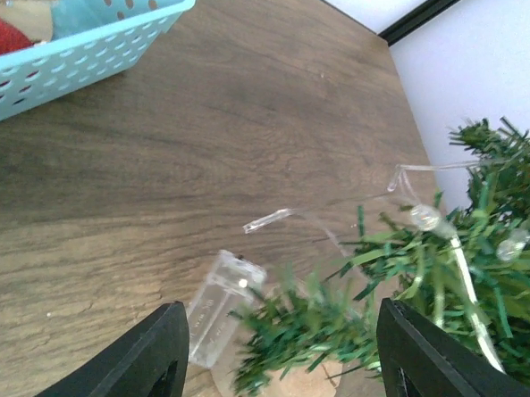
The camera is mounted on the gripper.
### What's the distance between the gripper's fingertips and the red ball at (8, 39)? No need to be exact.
0.20 metres

